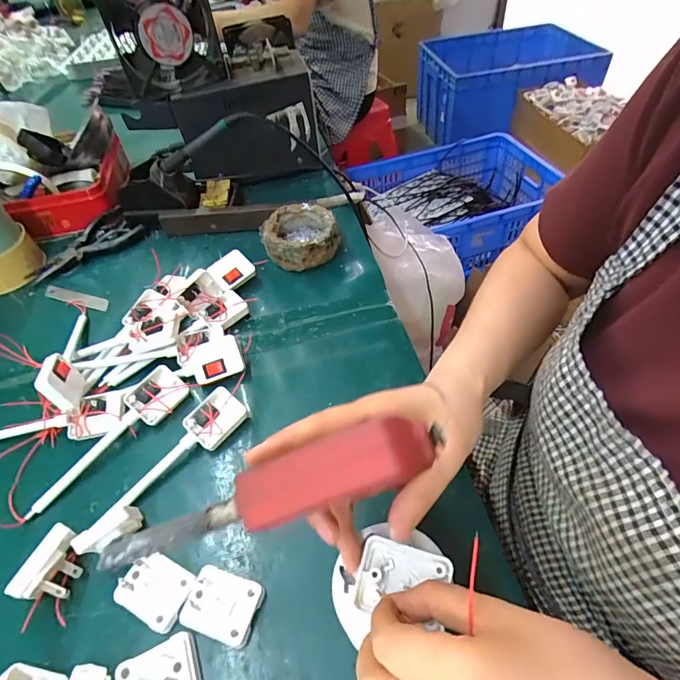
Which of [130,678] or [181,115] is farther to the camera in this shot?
[181,115]

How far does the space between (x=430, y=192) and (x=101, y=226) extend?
983mm

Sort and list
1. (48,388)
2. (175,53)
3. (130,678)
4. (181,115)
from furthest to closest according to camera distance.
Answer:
(181,115), (175,53), (48,388), (130,678)

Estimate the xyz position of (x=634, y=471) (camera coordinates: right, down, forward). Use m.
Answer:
(0.146, 0.065, 0.212)

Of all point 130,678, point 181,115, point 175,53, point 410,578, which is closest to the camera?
point 410,578

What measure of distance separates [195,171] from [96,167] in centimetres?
15.0

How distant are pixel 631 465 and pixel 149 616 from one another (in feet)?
1.011

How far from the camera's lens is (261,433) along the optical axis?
0.380m

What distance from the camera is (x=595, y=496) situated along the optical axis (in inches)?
8.90

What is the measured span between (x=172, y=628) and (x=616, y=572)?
0.270 meters

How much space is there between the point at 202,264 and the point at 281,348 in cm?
18.8

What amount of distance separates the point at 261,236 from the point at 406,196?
89.3 centimetres

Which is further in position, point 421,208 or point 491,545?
point 421,208

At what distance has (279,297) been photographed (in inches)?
18.93

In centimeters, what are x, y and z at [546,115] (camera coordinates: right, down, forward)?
(76.6, -83.3, 158.4)

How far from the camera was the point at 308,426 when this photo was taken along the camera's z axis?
21.7 cm

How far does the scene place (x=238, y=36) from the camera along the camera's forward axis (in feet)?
2.368

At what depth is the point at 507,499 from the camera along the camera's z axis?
15.13 inches

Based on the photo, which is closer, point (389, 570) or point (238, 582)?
point (389, 570)

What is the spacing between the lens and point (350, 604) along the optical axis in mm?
236

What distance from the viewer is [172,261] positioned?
533 mm

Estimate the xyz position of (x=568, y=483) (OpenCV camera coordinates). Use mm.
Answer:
(130, 82, 243)

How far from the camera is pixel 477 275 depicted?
45.95 inches
